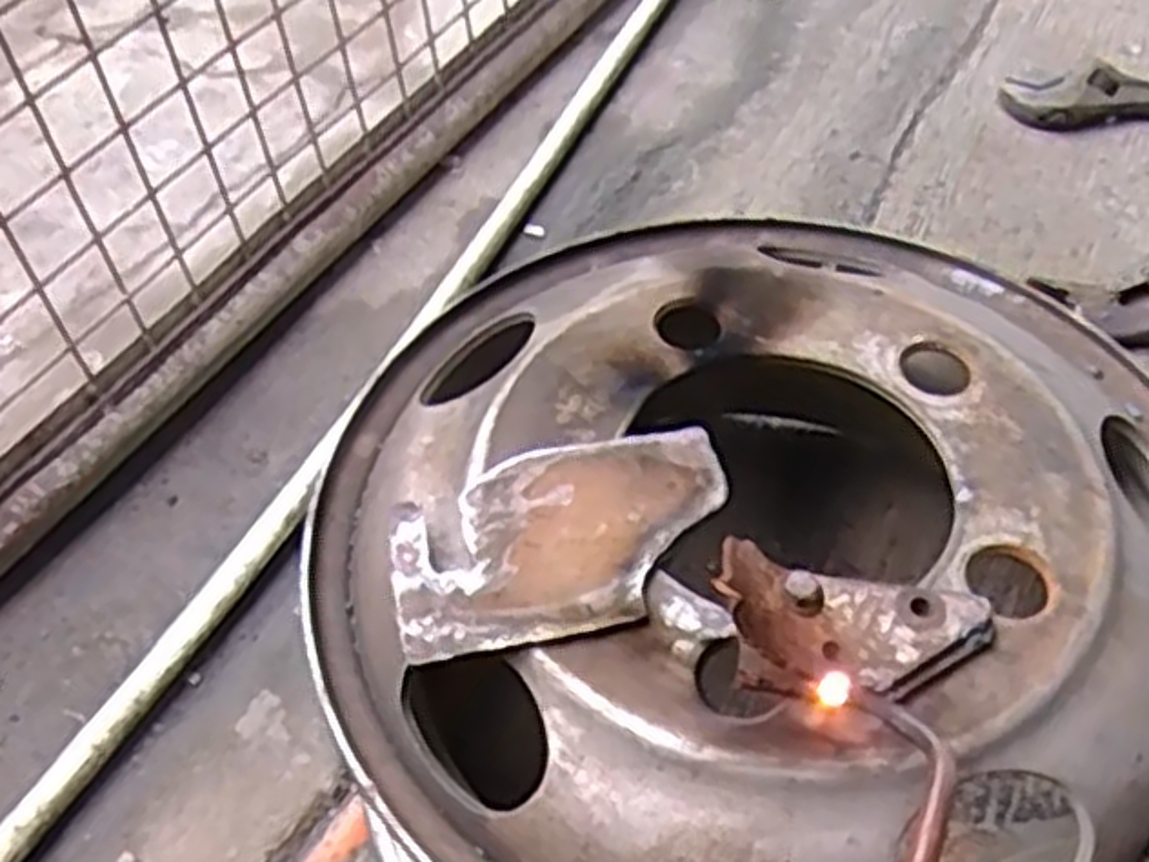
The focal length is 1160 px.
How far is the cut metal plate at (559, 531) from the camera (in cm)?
49.4
